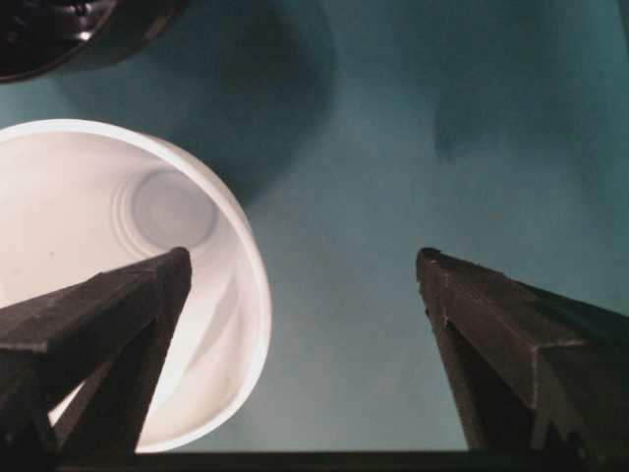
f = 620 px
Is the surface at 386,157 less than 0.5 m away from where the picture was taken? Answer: Yes
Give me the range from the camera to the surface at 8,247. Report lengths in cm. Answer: The depth is 16.0 cm.
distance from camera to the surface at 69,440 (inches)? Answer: The camera is 3.3 in from the surface at 69,440.
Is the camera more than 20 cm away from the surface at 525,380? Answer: No
